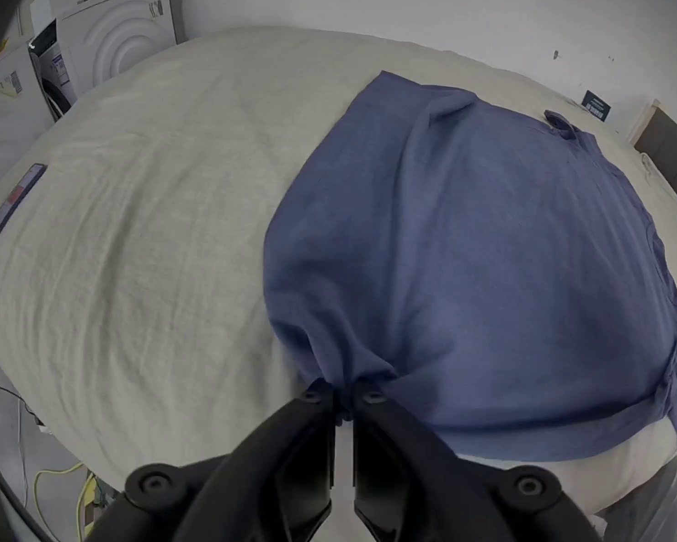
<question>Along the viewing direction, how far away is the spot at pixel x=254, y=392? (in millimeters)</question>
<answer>Looks like 119 mm.</answer>
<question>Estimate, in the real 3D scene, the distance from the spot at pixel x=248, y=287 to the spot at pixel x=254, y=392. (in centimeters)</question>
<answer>6.0 cm</answer>
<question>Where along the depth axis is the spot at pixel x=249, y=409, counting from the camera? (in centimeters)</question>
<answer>11.4 cm.</answer>
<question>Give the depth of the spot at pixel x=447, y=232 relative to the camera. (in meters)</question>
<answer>About 0.174 m from the camera.</answer>
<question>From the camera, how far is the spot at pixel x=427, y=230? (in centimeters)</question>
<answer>Estimated at 17.1 cm.</answer>
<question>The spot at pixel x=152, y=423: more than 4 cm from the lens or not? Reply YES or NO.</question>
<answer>YES</answer>
